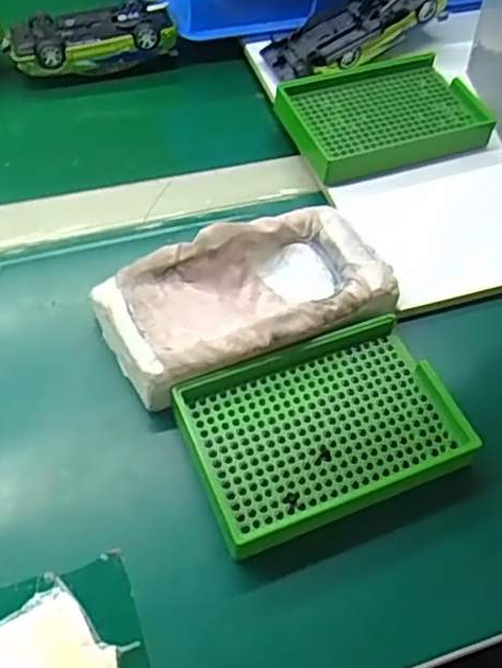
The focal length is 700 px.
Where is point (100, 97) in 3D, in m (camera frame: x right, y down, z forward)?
(-0.120, -0.190, 0.552)

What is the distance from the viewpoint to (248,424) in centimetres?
37.1

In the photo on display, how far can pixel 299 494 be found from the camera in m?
0.351

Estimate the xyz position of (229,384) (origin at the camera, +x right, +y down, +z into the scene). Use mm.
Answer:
(-12, 27, 379)

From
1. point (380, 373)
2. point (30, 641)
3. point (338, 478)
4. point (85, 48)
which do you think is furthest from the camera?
point (85, 48)

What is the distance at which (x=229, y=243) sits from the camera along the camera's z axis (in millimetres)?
411

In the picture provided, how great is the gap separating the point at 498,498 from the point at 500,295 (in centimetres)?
13.6

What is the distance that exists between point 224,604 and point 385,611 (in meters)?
0.075

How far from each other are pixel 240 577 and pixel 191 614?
2.8 cm

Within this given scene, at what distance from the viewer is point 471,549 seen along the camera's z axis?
356 mm

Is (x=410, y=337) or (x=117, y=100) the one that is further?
(x=117, y=100)

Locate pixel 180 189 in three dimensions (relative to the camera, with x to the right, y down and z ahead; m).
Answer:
(-0.050, -0.102, 0.492)

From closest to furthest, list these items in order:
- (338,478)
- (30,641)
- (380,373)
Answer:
(30,641)
(338,478)
(380,373)

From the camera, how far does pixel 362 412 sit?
14.92 inches

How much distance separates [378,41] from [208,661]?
0.437 m

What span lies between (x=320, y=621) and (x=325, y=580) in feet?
0.060

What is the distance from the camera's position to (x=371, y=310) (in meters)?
0.403

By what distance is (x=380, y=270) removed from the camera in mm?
410

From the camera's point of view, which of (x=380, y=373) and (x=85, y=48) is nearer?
(x=380, y=373)

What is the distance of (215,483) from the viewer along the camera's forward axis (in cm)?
35.0

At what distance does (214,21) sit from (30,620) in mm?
469

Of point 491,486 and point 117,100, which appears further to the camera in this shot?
point 117,100

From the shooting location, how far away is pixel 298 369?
392mm
